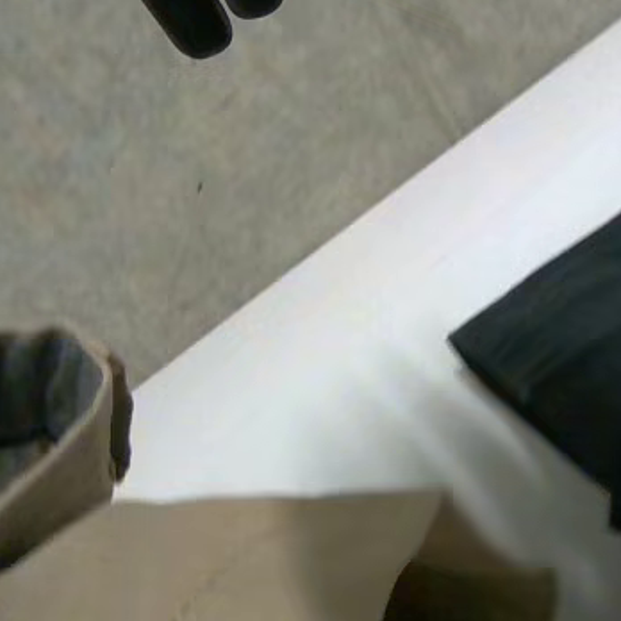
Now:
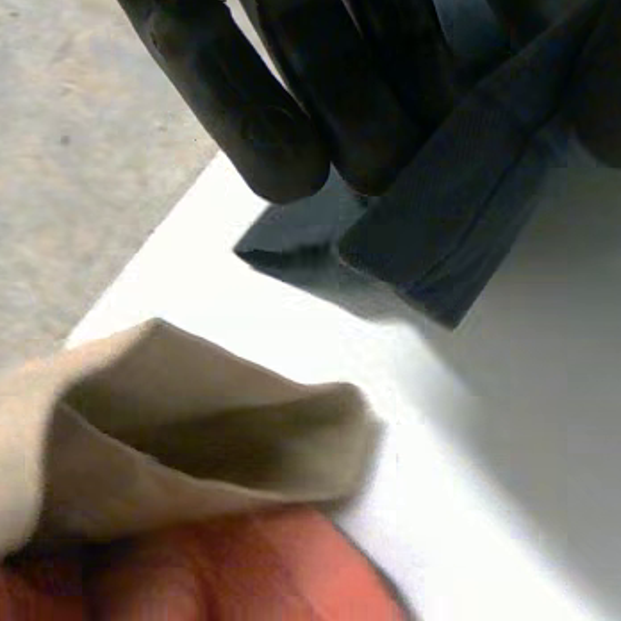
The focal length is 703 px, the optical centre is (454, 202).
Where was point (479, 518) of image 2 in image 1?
out of view
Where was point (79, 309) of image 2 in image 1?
[162, 354]
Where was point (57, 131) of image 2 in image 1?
[197, 177]
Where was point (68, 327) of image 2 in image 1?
[147, 369]
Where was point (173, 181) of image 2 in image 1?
[287, 249]
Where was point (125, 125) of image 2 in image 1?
[259, 186]
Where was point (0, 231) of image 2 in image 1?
[116, 260]
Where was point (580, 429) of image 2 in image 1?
out of view
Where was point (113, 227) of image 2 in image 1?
[218, 281]
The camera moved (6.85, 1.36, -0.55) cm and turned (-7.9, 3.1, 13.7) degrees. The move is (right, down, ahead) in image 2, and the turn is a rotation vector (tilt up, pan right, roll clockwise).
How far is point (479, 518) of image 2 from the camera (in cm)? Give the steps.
In image 1: out of view, so can't triangulate
Depth: about 19.0 cm
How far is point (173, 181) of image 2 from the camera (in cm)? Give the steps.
In image 1: (287, 249)
Lens distortion: small
With the camera's turn undone = (287, 249) rotated by (7.9, -3.1, -13.7) degrees = (252, 196)
Parallax in x = 252 - 173 = 79 px
Pixels from centre = 252 - 454 = -202 px
Depth = (focal length * move right - pixels from centre * move ahead) / parallax = (703 * 6.85 - (-202) * (-0.55)) / 79 = (4815.55 - 111.1) / 79 = 4704.45 / 79 = 59.5 cm
